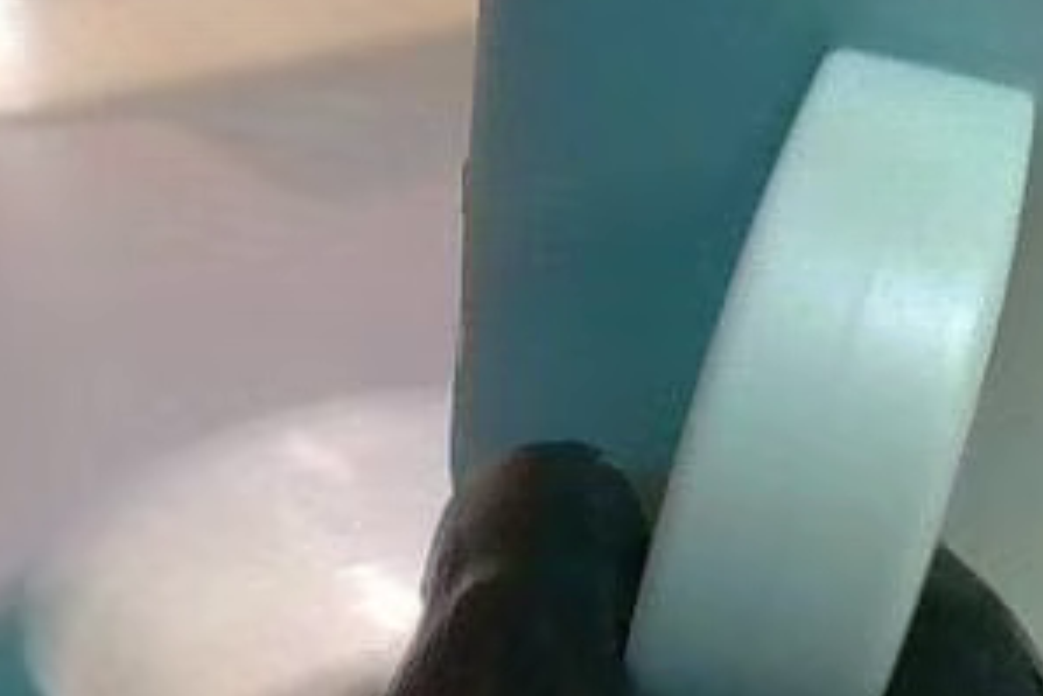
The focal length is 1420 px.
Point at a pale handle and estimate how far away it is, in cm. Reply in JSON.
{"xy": [1006, 194], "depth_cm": 7.4}
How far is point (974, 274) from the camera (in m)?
0.071
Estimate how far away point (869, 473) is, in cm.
6.7
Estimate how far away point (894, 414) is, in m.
0.067
